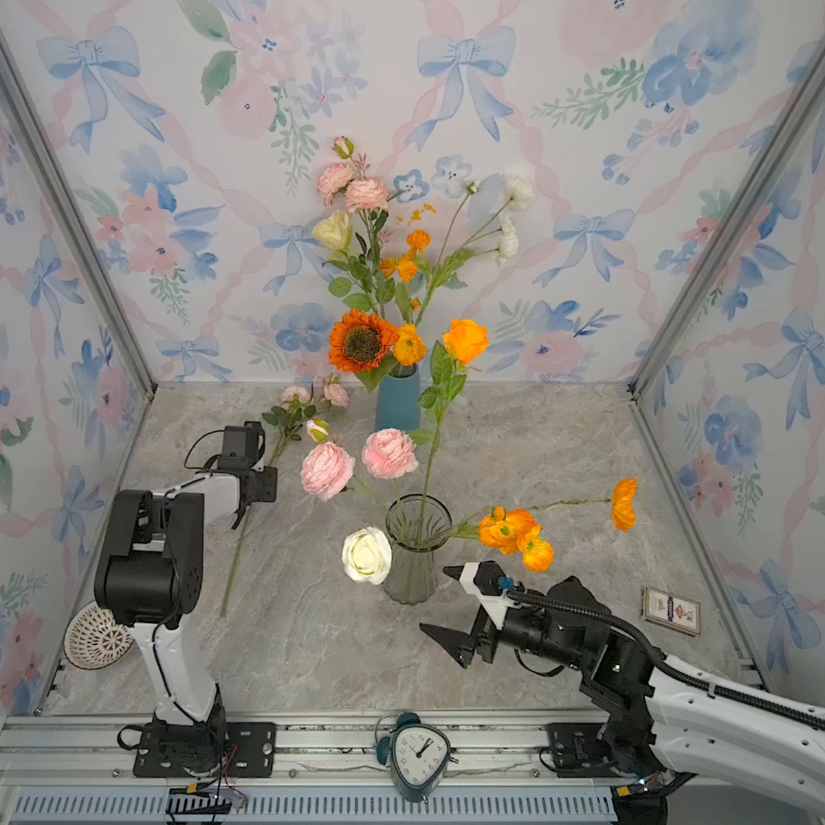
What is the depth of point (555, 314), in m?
1.11
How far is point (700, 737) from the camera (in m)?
0.60
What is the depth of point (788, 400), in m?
0.83
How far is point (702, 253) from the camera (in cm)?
99.4
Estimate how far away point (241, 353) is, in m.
1.20
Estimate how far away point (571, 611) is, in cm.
59.3
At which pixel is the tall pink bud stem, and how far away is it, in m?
(344, 146), 0.817 m
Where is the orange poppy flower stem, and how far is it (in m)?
(411, 345), 0.736 m
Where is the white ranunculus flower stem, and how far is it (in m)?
(500, 238), 0.854 m
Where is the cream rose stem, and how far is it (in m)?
(333, 232), 0.845 m
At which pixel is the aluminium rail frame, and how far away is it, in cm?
(329, 773), 74.4 cm
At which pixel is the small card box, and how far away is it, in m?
(683, 614), 0.873 m
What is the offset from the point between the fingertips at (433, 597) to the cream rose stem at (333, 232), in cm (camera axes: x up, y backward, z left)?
56.9, -10.5, 15.1
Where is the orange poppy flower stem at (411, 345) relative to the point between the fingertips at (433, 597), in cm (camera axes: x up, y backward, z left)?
36.3, 0.3, 3.2
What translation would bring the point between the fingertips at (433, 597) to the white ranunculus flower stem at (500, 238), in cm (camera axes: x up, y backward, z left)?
56.2, -11.5, -12.7
